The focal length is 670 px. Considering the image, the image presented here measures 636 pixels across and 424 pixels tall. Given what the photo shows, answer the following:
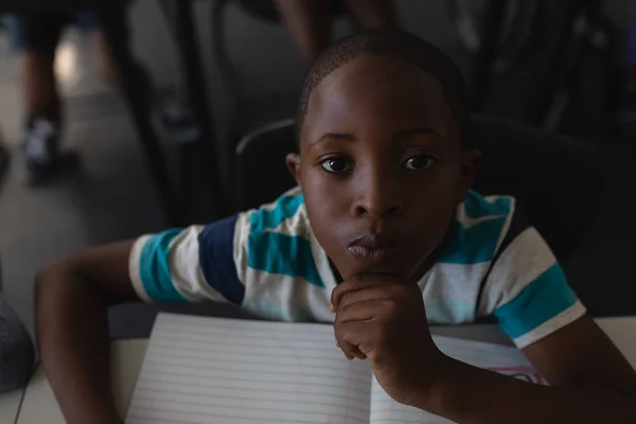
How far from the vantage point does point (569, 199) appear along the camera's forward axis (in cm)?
92

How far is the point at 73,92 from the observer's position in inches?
92.7

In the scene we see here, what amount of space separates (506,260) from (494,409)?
181 millimetres

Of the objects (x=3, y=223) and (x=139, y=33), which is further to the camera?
(x=139, y=33)

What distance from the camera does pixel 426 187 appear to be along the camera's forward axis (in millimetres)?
650

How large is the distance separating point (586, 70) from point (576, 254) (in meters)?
0.80

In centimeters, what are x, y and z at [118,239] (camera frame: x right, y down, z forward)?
(-55, 7, 187)

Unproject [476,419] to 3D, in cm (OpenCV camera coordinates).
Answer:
(15, 20, 65)

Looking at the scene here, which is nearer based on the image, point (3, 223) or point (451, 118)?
point (451, 118)

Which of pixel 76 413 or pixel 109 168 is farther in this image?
pixel 109 168

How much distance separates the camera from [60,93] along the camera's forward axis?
232 centimetres

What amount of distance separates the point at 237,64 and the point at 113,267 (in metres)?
1.70

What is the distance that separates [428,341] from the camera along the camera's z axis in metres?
0.62

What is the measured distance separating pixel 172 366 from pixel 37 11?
805mm

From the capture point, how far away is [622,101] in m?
2.12

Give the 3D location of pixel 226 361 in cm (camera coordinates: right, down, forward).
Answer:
(-10, 17, 75)

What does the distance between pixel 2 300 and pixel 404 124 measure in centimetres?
49

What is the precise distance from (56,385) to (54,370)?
2 cm

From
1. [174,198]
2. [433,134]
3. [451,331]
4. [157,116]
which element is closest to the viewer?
[433,134]

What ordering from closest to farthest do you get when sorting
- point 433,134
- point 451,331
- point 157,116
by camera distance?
point 433,134 < point 451,331 < point 157,116

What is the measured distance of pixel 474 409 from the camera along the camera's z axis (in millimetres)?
651

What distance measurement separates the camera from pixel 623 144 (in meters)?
2.07

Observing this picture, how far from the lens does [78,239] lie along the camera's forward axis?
188 centimetres
